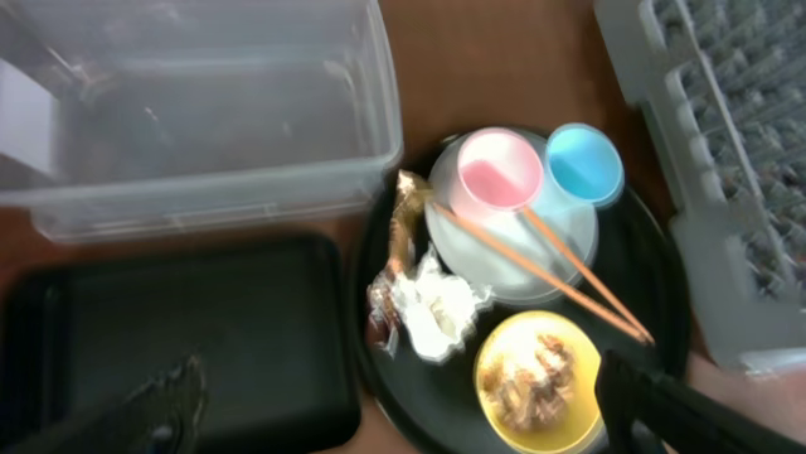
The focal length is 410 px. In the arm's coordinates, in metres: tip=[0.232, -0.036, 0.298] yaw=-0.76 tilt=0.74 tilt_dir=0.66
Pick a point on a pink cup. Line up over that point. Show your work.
Pink cup: at (499, 168)
Going straight down, the gripper lands at: (354, 350)
Error right in the picture ≈ 0.130 m
Error up in the picture ≈ 0.171 m
Picture right, in the arm's axes = (cos(yaw), sin(yaw)) = (cos(-0.76), sin(-0.76)) = (0.725, -0.689)
Picture up, in the arm's axes = (-sin(yaw), cos(yaw)) = (0.689, 0.725)
Move = error right × picture right + error up × picture up = 0.130 × (0.725, -0.689) + 0.171 × (0.689, 0.725) = (0.212, 0.034) m
Target = tip + move = (0.232, -0.036) + (0.212, 0.034) = (0.444, -0.002) m
Distance to move = √(0.212² + 0.034²) = 0.215 m
Lined up before moving (within 0.02 m)? 0.215 ≥ 0.02, so no
